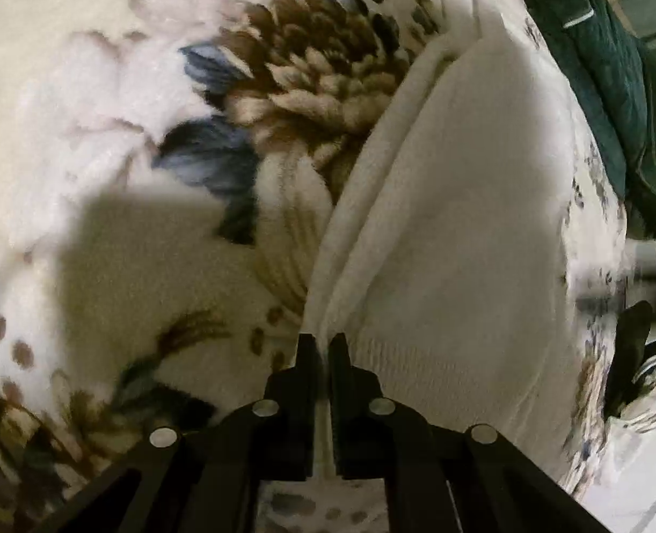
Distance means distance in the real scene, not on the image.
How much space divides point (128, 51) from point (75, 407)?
0.577 feet

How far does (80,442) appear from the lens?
3.98 inches

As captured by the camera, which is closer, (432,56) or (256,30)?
(256,30)

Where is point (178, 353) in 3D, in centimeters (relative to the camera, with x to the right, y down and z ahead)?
(-6.6, 3.9, 13.3)

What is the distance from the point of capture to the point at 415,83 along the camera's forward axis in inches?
7.94

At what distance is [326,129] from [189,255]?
106mm

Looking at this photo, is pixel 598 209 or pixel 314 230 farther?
pixel 598 209

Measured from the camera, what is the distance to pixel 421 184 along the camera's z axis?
190mm

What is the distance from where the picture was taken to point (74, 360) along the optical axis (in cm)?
10.6

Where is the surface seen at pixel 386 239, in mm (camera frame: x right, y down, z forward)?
(31, -15, 174)

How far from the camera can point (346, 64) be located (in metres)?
0.193

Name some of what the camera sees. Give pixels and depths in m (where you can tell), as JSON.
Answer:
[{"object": "white knit garment", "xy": [466, 236], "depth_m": 0.223}, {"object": "dark green garment", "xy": [606, 70]}, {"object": "floral blanket", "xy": [101, 118], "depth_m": 0.116}]

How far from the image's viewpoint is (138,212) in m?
0.127

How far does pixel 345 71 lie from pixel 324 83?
2.3cm

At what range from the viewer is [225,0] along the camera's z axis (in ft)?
0.487

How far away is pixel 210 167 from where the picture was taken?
145 mm

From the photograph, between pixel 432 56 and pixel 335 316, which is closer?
pixel 335 316

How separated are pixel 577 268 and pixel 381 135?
16.56 inches
